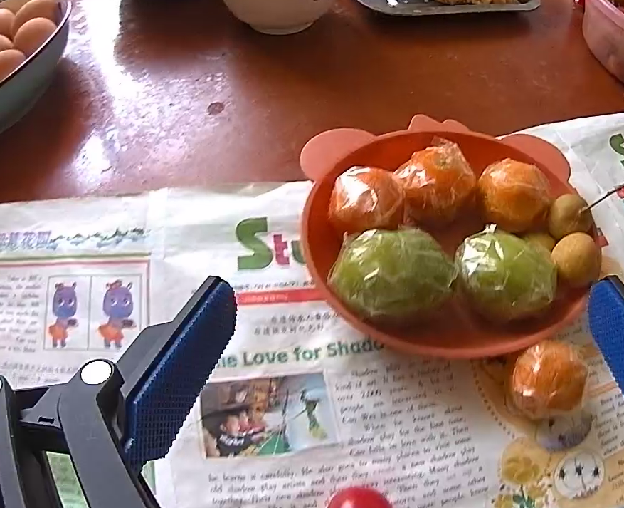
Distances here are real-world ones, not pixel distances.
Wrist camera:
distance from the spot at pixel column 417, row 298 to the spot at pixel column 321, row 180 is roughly three inches
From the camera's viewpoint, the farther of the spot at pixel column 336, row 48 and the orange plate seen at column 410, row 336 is the spot at pixel column 336, row 48.
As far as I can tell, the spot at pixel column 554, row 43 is thirteen inches from the camera.
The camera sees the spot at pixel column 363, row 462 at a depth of seven inches.
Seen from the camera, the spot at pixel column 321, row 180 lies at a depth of nine inches.
